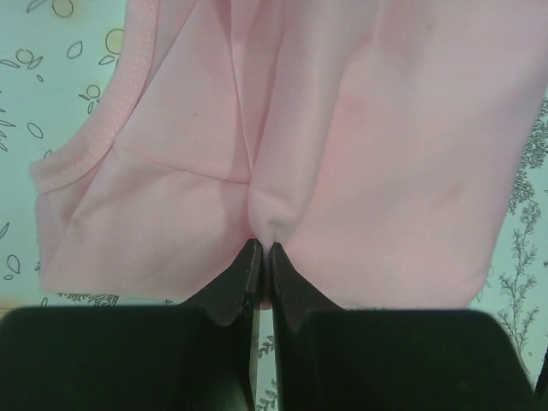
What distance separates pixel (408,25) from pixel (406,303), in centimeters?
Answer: 13.3 centimeters
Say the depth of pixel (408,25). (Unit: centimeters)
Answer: 14.8 centimeters
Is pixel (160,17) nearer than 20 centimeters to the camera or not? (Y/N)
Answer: Y
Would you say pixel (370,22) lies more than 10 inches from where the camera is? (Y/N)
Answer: N
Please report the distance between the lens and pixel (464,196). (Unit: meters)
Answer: 0.168 meters
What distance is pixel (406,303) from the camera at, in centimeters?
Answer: 17.1 centimeters
